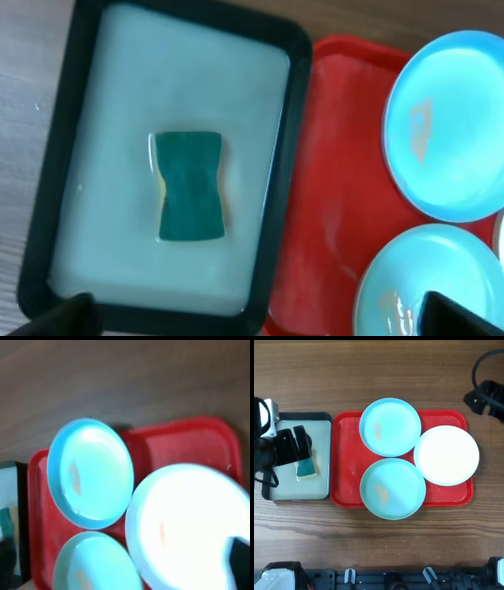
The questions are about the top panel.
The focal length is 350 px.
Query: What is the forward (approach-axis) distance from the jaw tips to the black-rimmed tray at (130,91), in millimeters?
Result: 232 millimeters
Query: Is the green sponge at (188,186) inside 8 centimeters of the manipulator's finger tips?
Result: Nope
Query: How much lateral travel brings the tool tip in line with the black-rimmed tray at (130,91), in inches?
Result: 4.3 inches left
